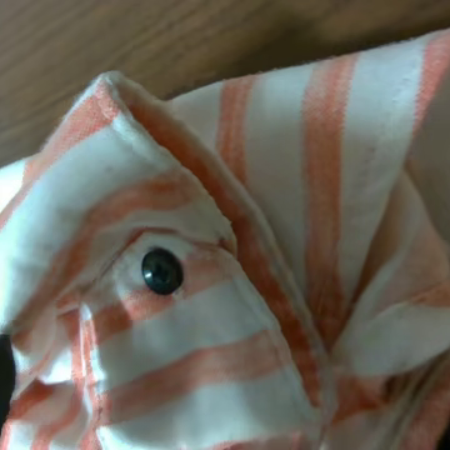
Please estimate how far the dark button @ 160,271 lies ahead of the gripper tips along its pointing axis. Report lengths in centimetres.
0.8 centimetres from the fingertips.
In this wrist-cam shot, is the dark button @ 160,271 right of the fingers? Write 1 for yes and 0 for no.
0
